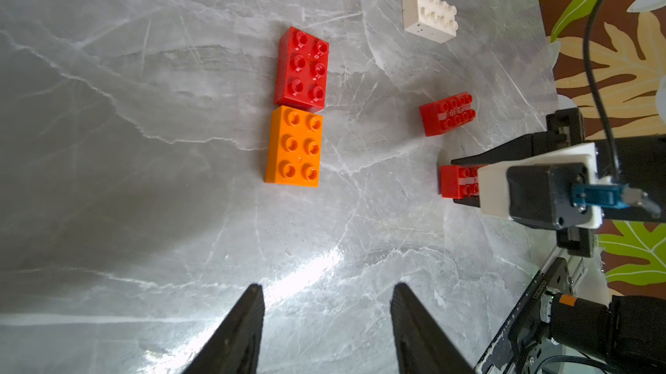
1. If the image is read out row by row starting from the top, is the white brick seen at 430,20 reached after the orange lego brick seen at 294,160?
no
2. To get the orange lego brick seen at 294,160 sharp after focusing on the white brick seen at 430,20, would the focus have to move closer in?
yes
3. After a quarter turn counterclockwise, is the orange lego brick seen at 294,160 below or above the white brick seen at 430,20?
below
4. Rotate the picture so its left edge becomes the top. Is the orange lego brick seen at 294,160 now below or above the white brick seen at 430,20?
above
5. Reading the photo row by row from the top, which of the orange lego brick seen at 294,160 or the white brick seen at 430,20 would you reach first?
the white brick
